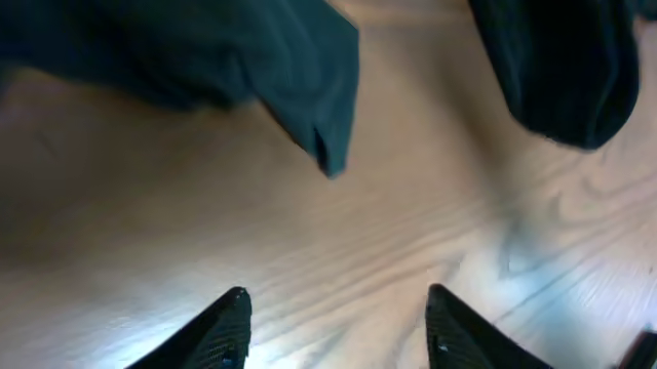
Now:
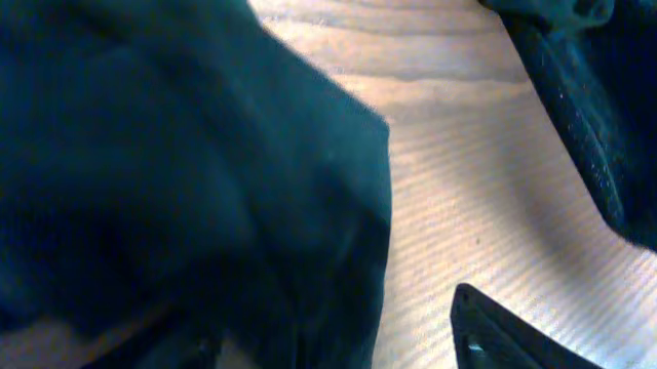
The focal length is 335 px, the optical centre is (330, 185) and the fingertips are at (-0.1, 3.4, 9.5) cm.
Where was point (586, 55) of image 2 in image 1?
out of view
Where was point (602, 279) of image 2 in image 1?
[508, 165]
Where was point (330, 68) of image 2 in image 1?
out of view
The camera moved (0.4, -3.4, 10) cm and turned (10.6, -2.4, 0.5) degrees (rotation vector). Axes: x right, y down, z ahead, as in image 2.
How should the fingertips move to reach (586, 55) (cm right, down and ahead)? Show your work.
Match in image 1: out of view, so can't triangulate
Depth by eye: about 22.6 cm
Right of the camera: about 17.6 cm
Down from the camera: about -8.9 cm
Offset = (right, down, depth) - fingertips = (17.6, -8.9, 22.6) - (-0.1, 3.4, 9.5) = (17.7, -12.3, 13.1) cm
Would closing now pinch that exact spot? no
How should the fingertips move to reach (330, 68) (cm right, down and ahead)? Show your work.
Match in image 1: out of view, so can't triangulate
Depth by eye: about 14.9 cm
Right of the camera = (x - centre x) * depth / focal length = (330 - 330) * 14.9 / 335 = 0.0 cm
Down from the camera = (y - centre y) * depth / focal length = (68 - 185) * 14.9 / 335 = -5.2 cm
Offset = (right, down, depth) - fingertips = (0.0, -5.2, 14.9) - (-0.1, 3.4, 9.5) = (0.1, -8.6, 5.4) cm
Would closing now pinch that exact spot? no
